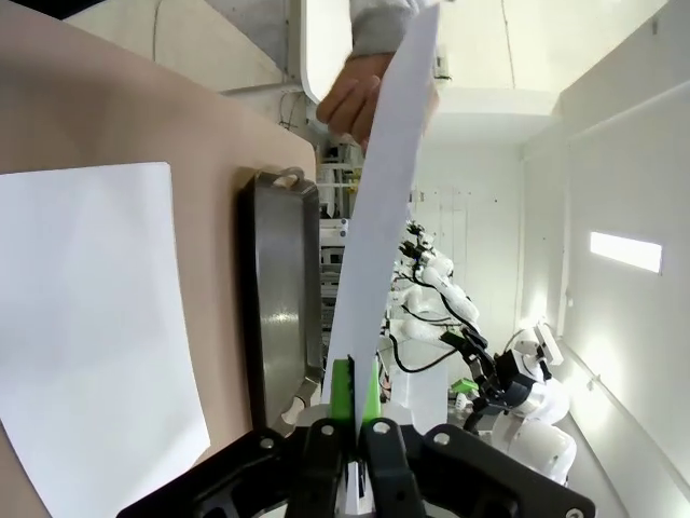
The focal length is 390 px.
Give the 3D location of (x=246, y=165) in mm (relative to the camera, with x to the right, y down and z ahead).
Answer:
(-126, -126, 479)

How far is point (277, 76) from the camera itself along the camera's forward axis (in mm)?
2837

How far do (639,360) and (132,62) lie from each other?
9.751ft

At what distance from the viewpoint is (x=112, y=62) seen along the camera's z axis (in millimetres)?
230

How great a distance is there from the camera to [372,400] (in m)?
0.12

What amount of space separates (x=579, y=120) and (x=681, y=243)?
168.0 cm

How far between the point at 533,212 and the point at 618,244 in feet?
6.18

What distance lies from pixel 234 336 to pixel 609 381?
3.12 meters

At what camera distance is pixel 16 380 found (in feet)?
0.53

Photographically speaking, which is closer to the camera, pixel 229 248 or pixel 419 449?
pixel 419 449

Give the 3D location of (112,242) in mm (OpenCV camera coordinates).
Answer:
(-172, -16, 254)

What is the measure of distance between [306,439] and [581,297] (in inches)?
146.39

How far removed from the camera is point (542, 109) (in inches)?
130.34

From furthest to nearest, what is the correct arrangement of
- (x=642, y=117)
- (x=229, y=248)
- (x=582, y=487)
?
(x=582, y=487)
(x=642, y=117)
(x=229, y=248)

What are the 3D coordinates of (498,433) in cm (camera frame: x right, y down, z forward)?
(29.1, 31.8, 65.0)

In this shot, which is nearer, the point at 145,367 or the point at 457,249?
the point at 145,367

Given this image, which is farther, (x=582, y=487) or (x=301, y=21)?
(x=582, y=487)

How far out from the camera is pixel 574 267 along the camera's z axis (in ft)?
10.72

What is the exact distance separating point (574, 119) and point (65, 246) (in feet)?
12.53

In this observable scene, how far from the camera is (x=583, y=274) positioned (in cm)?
305.4

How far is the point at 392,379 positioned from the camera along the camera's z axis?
8.129ft

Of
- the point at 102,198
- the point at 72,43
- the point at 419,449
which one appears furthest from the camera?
the point at 102,198

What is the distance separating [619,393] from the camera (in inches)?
90.42
